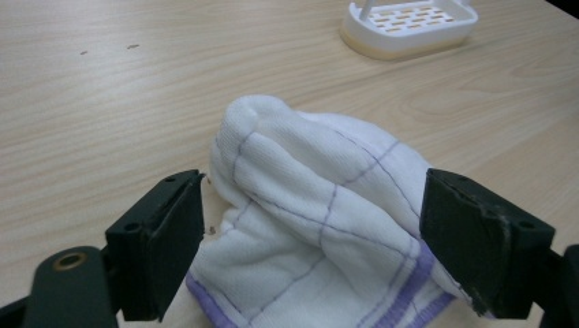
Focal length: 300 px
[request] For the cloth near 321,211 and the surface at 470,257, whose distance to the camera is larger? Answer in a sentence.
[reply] The cloth near 321,211 is farther.
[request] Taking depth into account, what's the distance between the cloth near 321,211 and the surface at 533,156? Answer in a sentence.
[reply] The distance is about 8.7 inches.
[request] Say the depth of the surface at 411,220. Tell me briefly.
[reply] Maybe 4.7 inches.
